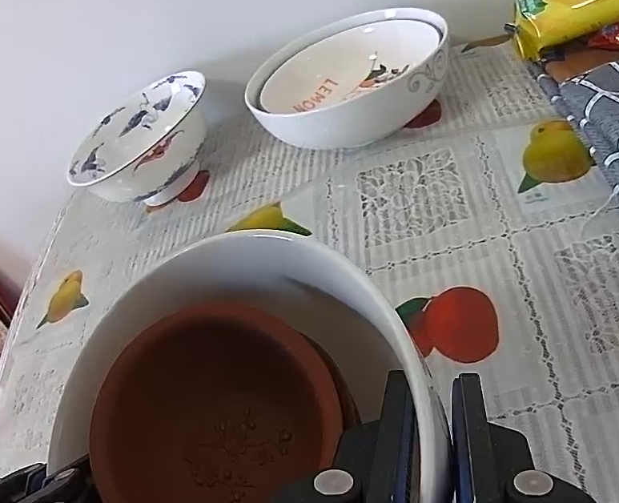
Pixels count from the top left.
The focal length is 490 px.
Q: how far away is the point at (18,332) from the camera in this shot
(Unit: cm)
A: 49.1
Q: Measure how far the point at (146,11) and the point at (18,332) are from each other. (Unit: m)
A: 0.385
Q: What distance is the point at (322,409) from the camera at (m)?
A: 0.111
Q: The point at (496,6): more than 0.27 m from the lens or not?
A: Yes
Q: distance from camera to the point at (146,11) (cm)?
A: 51.1
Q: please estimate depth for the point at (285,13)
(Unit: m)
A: 0.511
